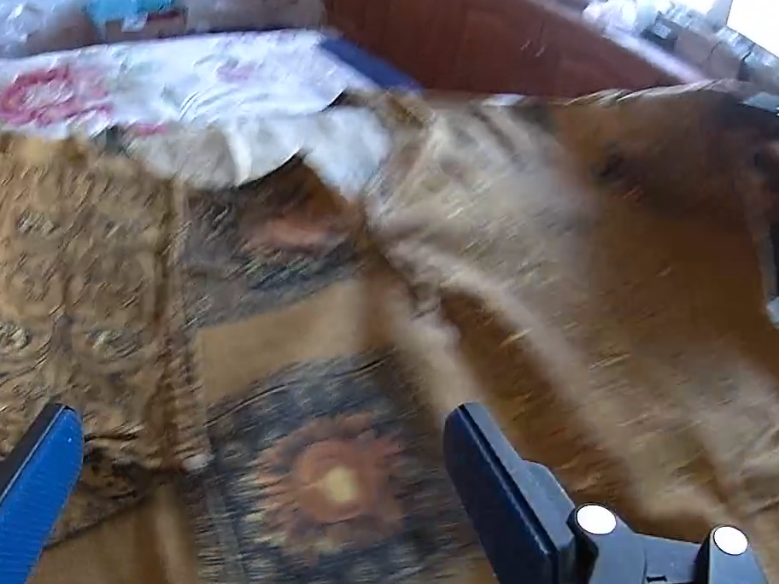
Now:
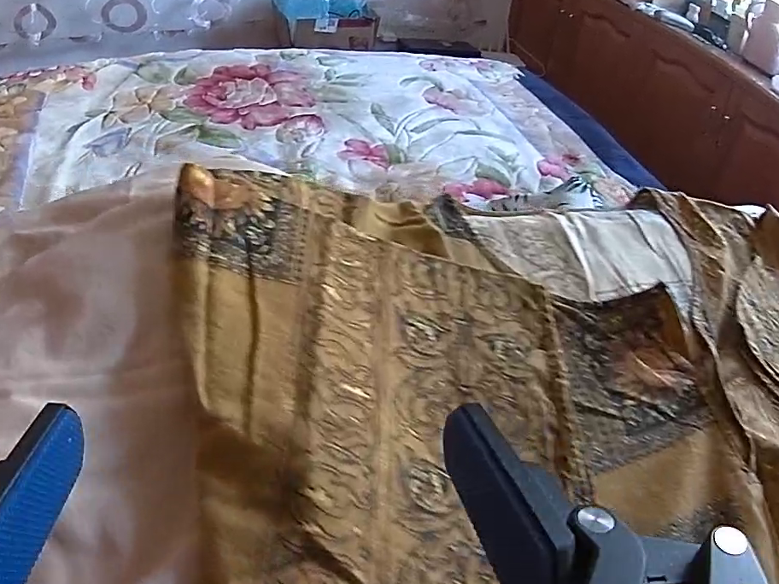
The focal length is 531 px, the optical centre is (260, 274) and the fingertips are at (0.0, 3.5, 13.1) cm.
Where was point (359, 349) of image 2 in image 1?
out of view
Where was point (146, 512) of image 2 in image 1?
out of view
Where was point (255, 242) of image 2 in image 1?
out of view
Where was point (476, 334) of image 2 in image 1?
[93, 222]
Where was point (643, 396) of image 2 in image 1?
[276, 257]
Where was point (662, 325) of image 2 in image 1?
[312, 194]
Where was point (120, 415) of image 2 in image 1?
out of view
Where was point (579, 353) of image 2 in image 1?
[207, 228]
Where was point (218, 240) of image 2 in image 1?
out of view
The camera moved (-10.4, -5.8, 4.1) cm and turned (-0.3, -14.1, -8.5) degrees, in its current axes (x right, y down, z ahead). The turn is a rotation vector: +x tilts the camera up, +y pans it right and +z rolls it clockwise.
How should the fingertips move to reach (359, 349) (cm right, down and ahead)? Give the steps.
Same point in image 1: out of view, so can't triangulate
Depth ≈ 18.4 cm
Right of the camera = (x - centre x) × depth / focal length = (359 - 260) × 18.4 / 531 = 3.4 cm
Down from the camera = (y - centre y) × depth / focal length = (349 - 274) × 18.4 / 531 = 2.6 cm
From the fingertips = (right, down, depth) - fingertips = (3.4, 2.6, 18.4) - (0.0, 3.5, 13.1) = (3.4, -0.9, 5.3) cm
Would the fingertips close on that exact spot? no
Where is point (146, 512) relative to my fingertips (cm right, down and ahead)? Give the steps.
Same point in image 1: out of view, so can't triangulate
Depth ≈ 13.9 cm
Right of the camera ≈ -3.3 cm
Down from the camera ≈ 6.8 cm
From the fingertips = (right, down, depth) - fingertips = (-3.3, 6.8, 13.9) - (0.0, 3.5, 13.1) = (-3.3, 3.3, 0.8) cm
Would the fingertips close on that exact spot? no
